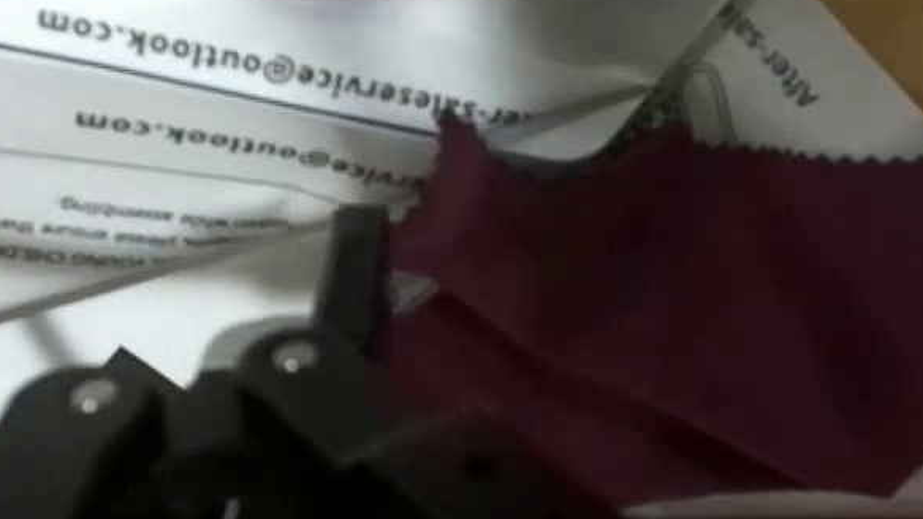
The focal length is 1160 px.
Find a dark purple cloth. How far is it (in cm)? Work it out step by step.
Position in the image: (694, 312)
Edges: (786, 155), (806, 488)
Size in the image = sqrt((806 - 786)**2 + (488 - 155)**2) = 334 px
Physical size ~ 6.0 cm
Distance from the camera = focal length * physical size / size in the image = 1160 * 6.0 / 334 = 20.8 cm
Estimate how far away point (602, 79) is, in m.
0.195
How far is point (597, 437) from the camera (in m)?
0.208
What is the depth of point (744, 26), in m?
0.194
